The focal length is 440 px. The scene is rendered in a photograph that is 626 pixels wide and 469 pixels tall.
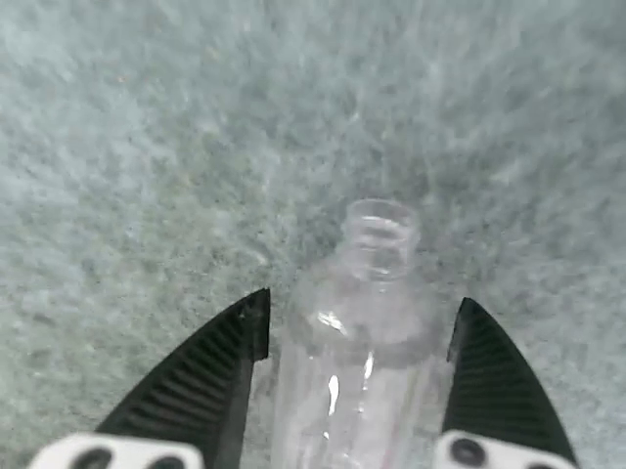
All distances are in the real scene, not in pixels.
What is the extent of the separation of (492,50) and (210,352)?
0.103 m

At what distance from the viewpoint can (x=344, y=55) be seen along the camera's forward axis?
0.370 feet

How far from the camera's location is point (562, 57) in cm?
11.4

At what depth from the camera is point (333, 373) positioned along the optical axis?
5.62 inches

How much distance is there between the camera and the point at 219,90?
4.59 inches

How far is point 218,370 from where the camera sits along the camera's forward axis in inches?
3.97

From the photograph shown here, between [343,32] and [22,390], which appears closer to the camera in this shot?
[343,32]

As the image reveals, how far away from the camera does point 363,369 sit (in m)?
0.141

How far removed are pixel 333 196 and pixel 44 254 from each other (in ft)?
0.300

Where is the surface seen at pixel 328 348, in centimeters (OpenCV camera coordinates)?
(0.2, 3.6, 13.9)

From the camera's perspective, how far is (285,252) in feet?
0.447

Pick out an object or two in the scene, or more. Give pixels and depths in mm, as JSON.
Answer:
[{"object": "bare bottle", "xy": [372, 332], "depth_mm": 136}]

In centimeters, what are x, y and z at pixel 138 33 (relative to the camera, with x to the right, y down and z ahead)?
(-4.6, -5.1, 11.2)

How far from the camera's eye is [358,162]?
12.4cm

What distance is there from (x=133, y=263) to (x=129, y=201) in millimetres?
21

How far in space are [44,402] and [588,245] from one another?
0.640ft
